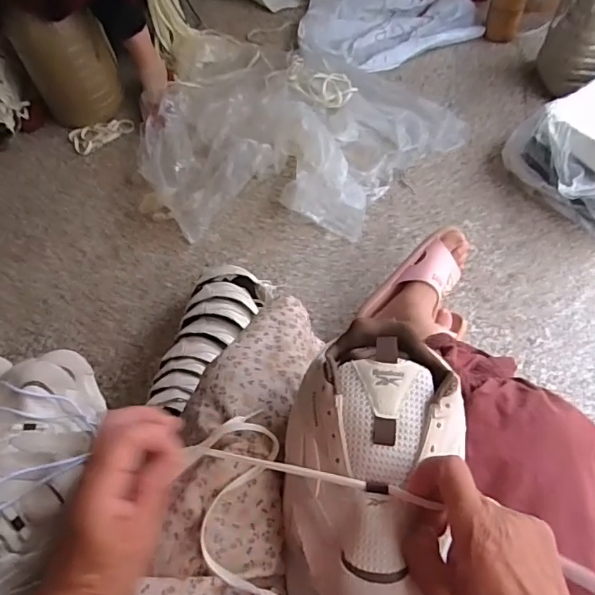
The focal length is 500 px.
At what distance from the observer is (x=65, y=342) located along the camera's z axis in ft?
3.068

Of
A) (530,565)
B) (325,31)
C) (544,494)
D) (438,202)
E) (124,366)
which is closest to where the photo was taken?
(530,565)

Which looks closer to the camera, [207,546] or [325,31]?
[207,546]

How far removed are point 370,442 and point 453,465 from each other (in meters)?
0.060

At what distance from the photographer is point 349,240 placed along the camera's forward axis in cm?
103.0

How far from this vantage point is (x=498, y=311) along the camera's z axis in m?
0.924

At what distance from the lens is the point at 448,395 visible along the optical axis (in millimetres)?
361

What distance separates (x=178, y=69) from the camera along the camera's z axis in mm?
1343

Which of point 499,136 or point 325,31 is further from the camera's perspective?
point 325,31

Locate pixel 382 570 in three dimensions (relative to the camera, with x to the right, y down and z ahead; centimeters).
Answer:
(5.5, 17.5, 31.7)

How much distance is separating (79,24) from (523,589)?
129.7 cm

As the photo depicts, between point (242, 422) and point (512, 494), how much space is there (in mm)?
224

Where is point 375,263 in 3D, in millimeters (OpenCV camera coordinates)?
(160, -70, 1012)

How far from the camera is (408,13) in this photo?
1.424 meters

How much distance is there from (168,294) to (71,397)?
0.354 metres

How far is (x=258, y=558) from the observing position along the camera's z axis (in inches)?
14.97

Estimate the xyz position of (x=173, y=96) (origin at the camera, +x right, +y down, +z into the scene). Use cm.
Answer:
(-30.8, -49.8, 123.0)

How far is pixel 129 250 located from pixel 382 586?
0.888m

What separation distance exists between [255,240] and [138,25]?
559 millimetres

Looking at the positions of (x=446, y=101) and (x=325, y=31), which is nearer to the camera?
(x=446, y=101)

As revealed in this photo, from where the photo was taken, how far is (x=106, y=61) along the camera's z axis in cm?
120.0

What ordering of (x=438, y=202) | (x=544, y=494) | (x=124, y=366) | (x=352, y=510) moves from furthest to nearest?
(x=438, y=202) > (x=124, y=366) > (x=544, y=494) > (x=352, y=510)

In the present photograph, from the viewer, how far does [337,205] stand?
1.053m
